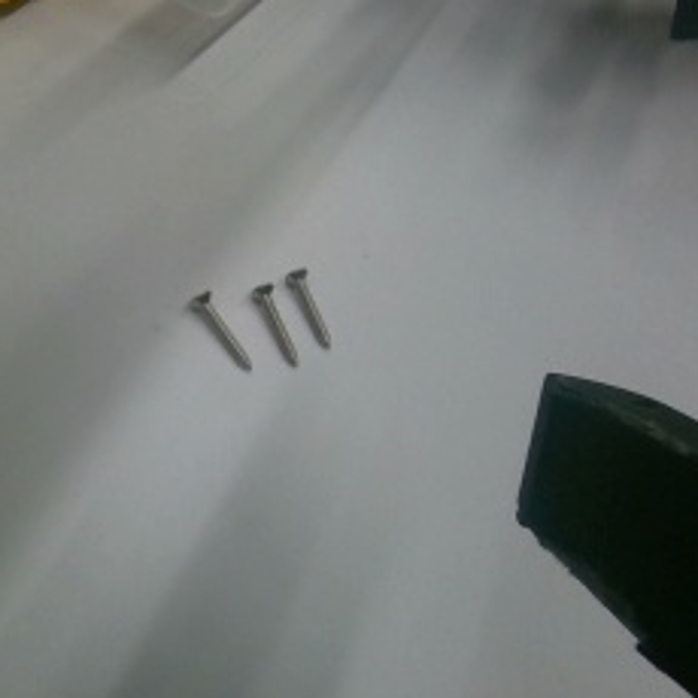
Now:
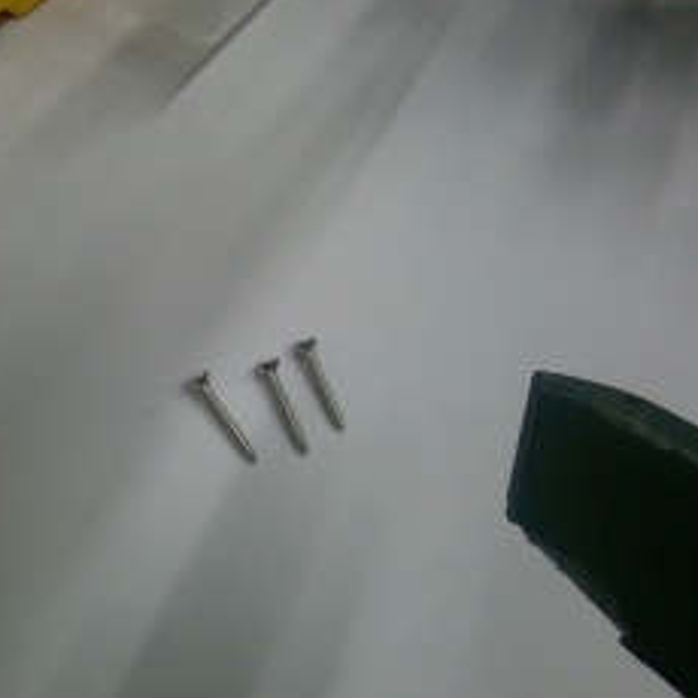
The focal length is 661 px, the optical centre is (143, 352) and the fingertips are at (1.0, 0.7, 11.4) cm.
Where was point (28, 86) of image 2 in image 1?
[50, 55]
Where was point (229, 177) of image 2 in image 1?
[229, 137]
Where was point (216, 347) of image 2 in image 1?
[216, 275]
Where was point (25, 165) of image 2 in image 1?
[46, 120]
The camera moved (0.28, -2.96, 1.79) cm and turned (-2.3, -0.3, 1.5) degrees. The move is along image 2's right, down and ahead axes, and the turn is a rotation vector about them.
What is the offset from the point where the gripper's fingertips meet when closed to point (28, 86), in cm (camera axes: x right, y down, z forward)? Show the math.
Same point in image 1: (50, 55)
Lens distortion: small
Corrected for the turn = (50, 55) rotated by (2.3, 0.3, -1.5) degrees = (44, 25)
Disparity in y = 25 − 86 = -61 px
Pixels from centre = 25 − 352 = -327 px
Depth = (focal length × move down − pixels from centre × move ahead) ÷ disparity = (661 × (-2.96) − (-327) × 1.79) ÷ (-61) = (-1956.56 − (-585.33)) ÷ (-61) = -1371.23 ÷ (-61) = 22.5 cm
Right of the camera = (x − centre x) × depth ÷ focal length = (28 − 143) × 22.5 ÷ 661 = -3.9 cm
Down from the camera = (y − centre y) × depth ÷ focal length = (86 − 352) × 22.5 ÷ 661 = -9.1 cm
From the fingertips = (right, down, depth) − fingertips = (-3.9, -9.1, 22.5) − (1.0, 0.7, 11.4) = (-4.9, -9.8, 11.1) cm
If I closed now, would that point be between the fingertips? no
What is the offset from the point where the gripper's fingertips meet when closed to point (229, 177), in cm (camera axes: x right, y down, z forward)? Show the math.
Same point in image 1: (229, 137)
Lens distortion: small
Corrected for the turn = (229, 137) rotated by (2.3, 0.3, -1.5) degrees = (228, 105)
Disparity in y = 105 − 177 = -72 px
Pixels from centre = 105 − 352 = -247 px
Depth = (focal length × move down − pixels from centre × move ahead) ÷ disparity = (661 × (-2.96) − (-247) × 1.79) ÷ (-72) = (-1956.56 − (-442.13)) ÷ (-72) = -1514.43 ÷ (-72) = 21.0 cm
Right of the camera = (x − centre x) × depth ÷ focal length = (229 − 143) × 21.0 ÷ 661 = 2.7 cm
Down from the camera = (y − centre y) × depth ÷ focal length = (177 − 352) × 21.0 ÷ 661 = -5.6 cm
From the fingertips = (right, down, depth) − fingertips = (2.7, -5.6, 21.0) − (1.0, 0.7, 11.4) = (1.7, -6.3, 9.6) cm
If I closed now, would that point be between the fingertips? no
